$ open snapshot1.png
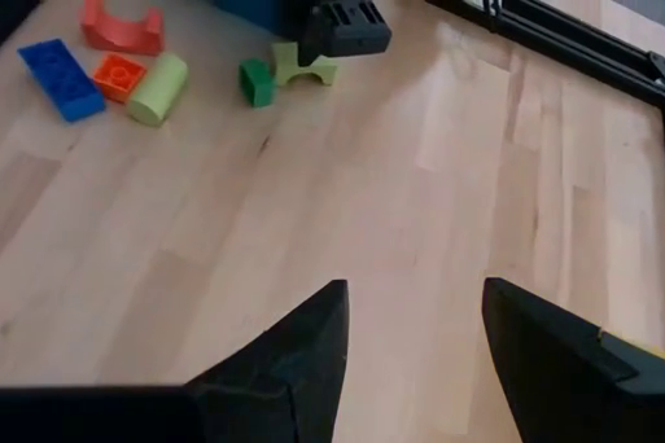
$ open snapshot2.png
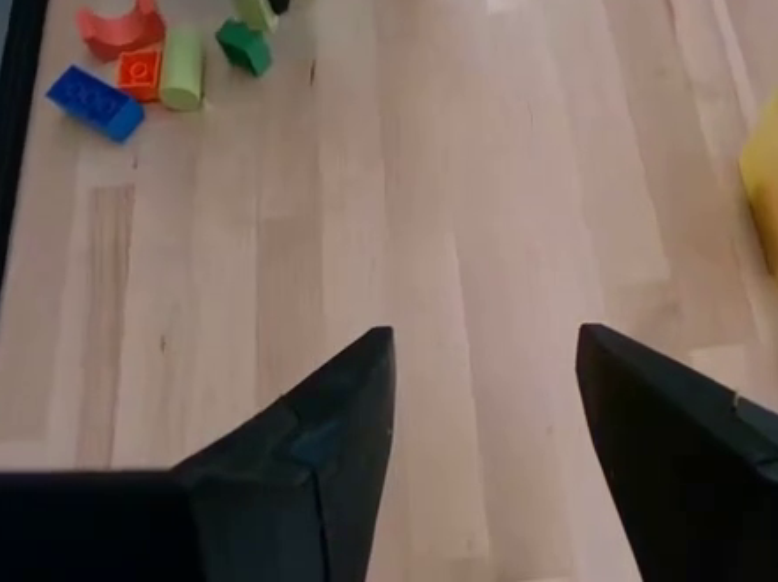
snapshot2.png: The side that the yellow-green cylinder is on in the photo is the left.
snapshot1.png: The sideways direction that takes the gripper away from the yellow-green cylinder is right.
